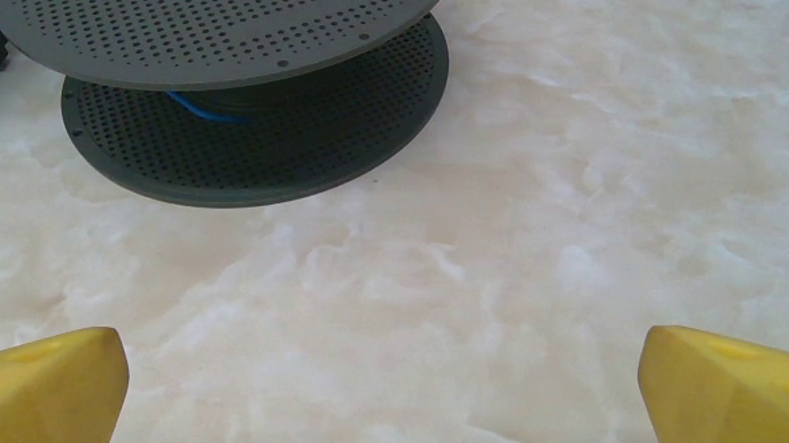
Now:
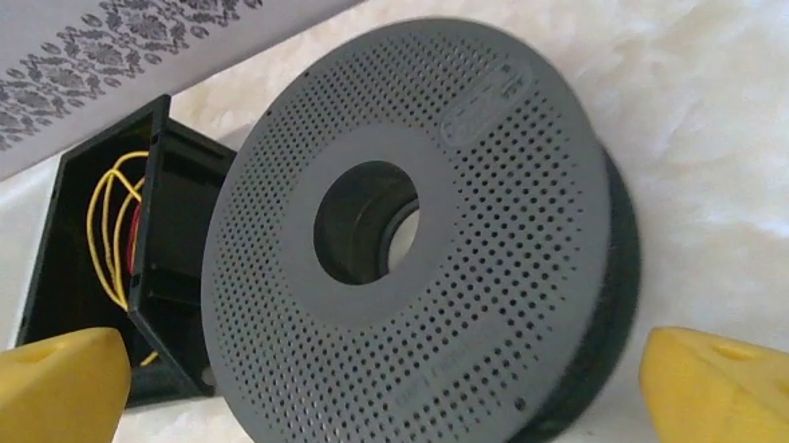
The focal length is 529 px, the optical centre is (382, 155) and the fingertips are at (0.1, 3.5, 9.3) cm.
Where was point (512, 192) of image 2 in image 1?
out of view
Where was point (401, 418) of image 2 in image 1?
[238, 40]
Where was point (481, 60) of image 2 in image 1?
out of view
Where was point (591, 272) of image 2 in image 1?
out of view
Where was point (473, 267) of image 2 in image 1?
out of view
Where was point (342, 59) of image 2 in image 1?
out of view
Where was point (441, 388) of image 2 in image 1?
[288, 26]
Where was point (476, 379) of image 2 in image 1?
[326, 22]
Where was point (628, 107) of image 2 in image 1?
[456, 5]
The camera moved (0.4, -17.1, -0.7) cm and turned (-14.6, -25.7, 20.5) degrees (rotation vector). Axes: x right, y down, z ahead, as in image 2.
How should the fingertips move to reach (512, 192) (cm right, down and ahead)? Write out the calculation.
Same point in image 1: out of view, so can't triangulate
Depth by eye ≈ 19.1 cm
Right of the camera = (x - centre x) × depth / focal length = (512 - 382) × 19.1 / 529 = 4.7 cm
Down from the camera = (y - centre y) × depth / focal length = (192 - 155) × 19.1 / 529 = 1.3 cm
Offset = (right, down, depth) - fingertips = (4.7, 1.3, 19.1) - (0.1, 3.5, 9.3) = (4.6, -2.2, 9.8) cm
If I closed now, would that point be between the fingertips? no
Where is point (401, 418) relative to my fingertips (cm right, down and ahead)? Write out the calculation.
Same point in image 1: (238, 40)
Lens distortion: small
With the camera's turn undone = (238, 40) rotated by (14.6, 25.7, -20.5) degrees = (416, -85)
Parallax in y = -85 - 418 = -503 px
Pixels from centre = -85 - 155 = -240 px
Depth = (focal length × move down - pixels from centre × move ahead) / parallax = (529 × (-17.1) - (-240) × (-0.7)) / (-503) = (-9045.9 - 168) / (-503) = -9213.9 / (-503) = 18.3 cm
Right of the camera = (x - centre x) × depth / focal length = (401 - 382) × 18.3 / 529 = 0.7 cm
Down from the camera = (y - centre y) × depth / focal length = (418 - 155) × 18.3 / 529 = 9.1 cm
Offset = (right, down, depth) - fingertips = (0.7, 9.1, 18.3) - (0.1, 3.5, 9.3) = (0.6, 5.6, 9.0) cm
If I closed now, would that point be between the fingertips? no
